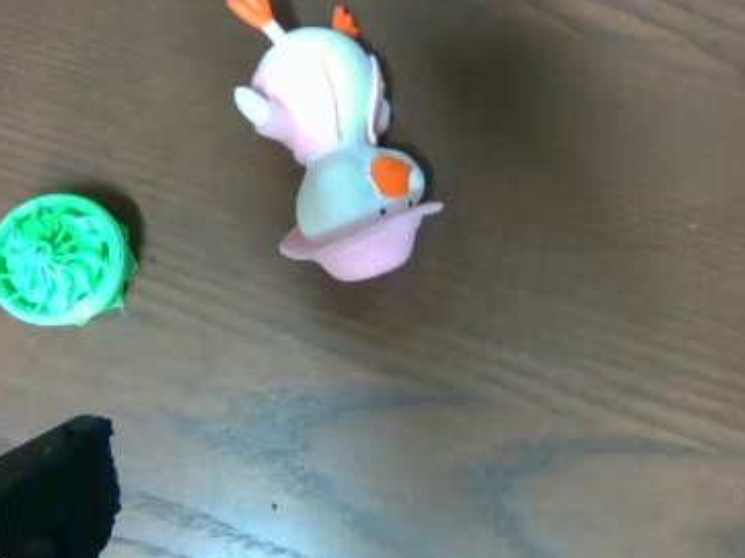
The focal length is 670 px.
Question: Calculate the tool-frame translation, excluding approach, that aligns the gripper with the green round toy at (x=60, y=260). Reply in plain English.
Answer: Move the gripper 14.0 centimeters to the left and 5.6 centimeters down.

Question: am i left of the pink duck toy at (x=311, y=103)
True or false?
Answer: false

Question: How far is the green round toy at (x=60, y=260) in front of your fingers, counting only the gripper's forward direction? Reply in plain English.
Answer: That'd be 15.2 centimeters.

